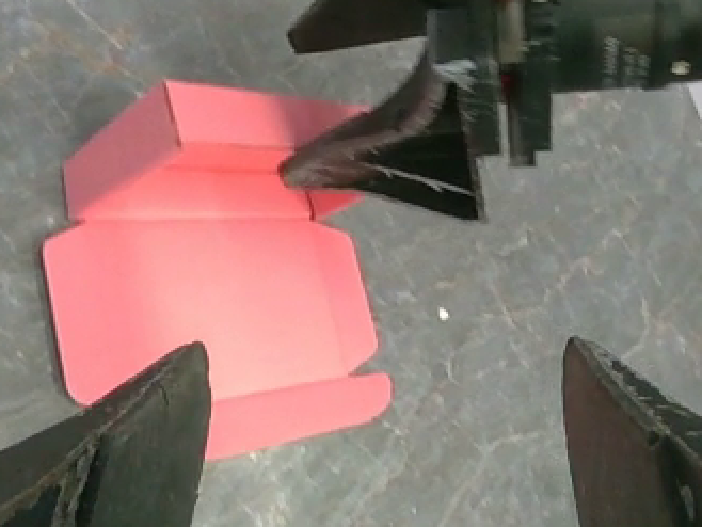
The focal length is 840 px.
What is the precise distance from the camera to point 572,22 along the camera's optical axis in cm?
25.1

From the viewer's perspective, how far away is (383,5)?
1.057 feet

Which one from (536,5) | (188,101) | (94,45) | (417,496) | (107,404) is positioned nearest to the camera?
(107,404)

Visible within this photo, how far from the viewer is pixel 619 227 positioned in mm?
623

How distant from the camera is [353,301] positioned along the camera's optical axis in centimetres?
41.8

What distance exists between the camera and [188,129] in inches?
11.21

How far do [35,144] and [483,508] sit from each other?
0.920ft

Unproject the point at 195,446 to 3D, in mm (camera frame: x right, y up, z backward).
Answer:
(-25, -30, -138)

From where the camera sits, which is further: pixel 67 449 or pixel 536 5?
pixel 536 5

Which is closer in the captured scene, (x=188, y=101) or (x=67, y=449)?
(x=67, y=449)

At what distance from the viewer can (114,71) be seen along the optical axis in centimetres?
37.1

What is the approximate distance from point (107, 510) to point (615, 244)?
562mm

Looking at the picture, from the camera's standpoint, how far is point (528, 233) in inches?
21.25

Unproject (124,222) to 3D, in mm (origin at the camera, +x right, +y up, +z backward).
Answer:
(-93, 17, -351)

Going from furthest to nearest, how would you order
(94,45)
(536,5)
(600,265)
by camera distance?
1. (600,265)
2. (94,45)
3. (536,5)

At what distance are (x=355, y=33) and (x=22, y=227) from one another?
0.150 m

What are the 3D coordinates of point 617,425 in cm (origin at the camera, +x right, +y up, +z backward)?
(3.6, -2.2, -11.0)

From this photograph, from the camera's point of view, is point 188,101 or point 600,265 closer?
point 188,101

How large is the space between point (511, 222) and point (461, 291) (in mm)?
78

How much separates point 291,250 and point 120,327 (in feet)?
0.319

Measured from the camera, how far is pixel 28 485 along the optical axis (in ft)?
0.277

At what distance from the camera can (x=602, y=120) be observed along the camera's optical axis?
2.156 ft

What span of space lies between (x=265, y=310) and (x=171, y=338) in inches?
1.97
